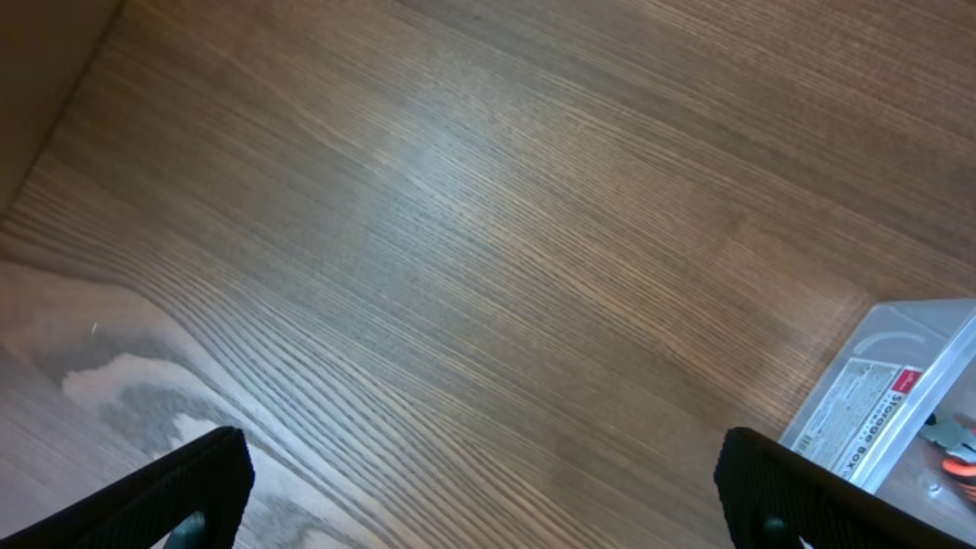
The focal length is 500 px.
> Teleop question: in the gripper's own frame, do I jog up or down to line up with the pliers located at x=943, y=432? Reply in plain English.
In the gripper frame, the vertical direction toward the pliers located at x=943, y=432 is down.
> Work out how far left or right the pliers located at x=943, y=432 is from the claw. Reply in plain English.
Seen from the wrist camera, the pliers located at x=943, y=432 is offset from the fingertips by 274 millimeters right.
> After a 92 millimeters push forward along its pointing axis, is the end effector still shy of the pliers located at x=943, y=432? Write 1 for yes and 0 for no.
1
